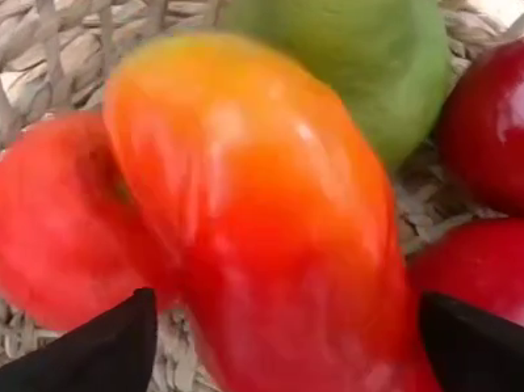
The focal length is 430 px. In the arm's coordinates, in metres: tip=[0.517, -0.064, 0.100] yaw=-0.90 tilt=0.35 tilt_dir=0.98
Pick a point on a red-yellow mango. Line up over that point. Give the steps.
Red-yellow mango: pixel (258, 231)
Where the gripper would land: (295, 306)
Gap right in the image ~ -0.008 m
Gap up in the image ~ 0.019 m
Image right, in the arm's axes = (cos(yaw), sin(yaw)) = (cos(-0.90), sin(-0.90)) = (0.622, -0.783)
Image up, in the arm's axes = (-sin(yaw), cos(yaw)) = (0.783, 0.622)
Move = gap right * image right + gap up * image up = -0.008 * (0.622, -0.783) + 0.019 * (0.783, 0.622) = (0.010, 0.018) m
New position = tip + move = (0.517, -0.064) + (0.010, 0.018) = (0.527, -0.046) m
Distance to move = sqrt(0.010**2 + 0.018**2) = 0.021 m
Lined up to begin with (within 0.02 m)? 0.021 >= 0.02, so no
